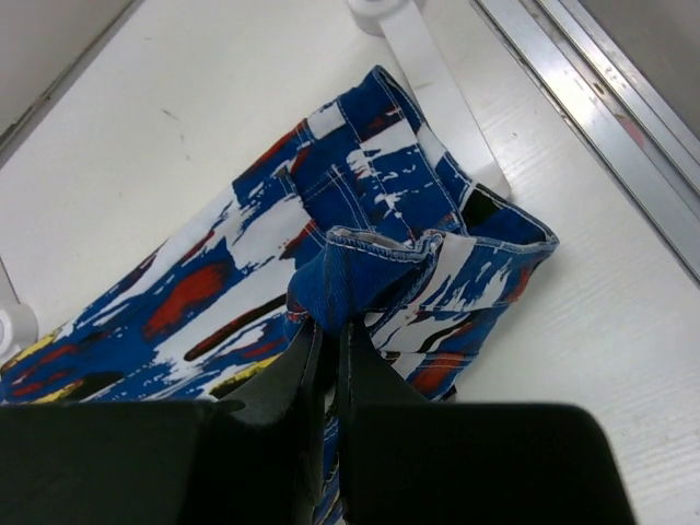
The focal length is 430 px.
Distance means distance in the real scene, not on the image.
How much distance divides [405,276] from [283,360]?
56 millimetres

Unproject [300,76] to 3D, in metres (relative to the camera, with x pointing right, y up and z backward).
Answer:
(-0.044, 0.163, -0.369)

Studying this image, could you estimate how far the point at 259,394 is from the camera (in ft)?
0.261

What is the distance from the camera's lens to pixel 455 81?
0.303m

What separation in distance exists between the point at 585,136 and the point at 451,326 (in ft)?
0.604

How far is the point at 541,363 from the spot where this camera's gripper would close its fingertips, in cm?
19.9

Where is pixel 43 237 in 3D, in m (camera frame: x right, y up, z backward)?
(-0.351, 0.032, -0.485)

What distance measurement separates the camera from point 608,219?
0.917 ft

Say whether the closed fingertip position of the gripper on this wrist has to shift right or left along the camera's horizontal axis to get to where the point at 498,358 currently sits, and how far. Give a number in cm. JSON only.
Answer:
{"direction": "right", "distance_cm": 10.7}

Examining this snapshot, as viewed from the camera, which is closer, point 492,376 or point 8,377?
point 492,376

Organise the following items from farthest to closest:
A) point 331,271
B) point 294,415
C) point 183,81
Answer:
point 183,81 > point 331,271 > point 294,415

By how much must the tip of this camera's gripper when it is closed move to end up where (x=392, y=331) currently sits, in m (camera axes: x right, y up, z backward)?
(0.020, -0.005, -0.012)

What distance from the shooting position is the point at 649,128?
27.6cm

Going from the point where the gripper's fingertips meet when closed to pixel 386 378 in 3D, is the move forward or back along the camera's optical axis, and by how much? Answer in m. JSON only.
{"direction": "back", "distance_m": 0.062}

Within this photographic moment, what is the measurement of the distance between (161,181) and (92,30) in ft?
0.626

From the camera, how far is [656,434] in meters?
0.264

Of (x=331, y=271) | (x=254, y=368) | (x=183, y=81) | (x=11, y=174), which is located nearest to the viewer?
(x=331, y=271)

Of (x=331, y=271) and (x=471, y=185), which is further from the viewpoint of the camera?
(x=471, y=185)

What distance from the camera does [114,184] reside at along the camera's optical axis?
0.447m

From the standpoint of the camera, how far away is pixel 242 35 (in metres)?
0.396

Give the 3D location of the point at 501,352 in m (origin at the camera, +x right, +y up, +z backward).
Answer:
(0.104, -0.061, -0.300)

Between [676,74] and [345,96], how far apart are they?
0.705 ft

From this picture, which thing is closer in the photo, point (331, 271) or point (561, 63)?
point (331, 271)

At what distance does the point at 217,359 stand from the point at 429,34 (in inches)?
12.36

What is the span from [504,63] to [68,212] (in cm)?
46.2

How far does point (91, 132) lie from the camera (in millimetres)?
466

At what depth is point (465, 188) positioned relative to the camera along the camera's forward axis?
0.291 metres
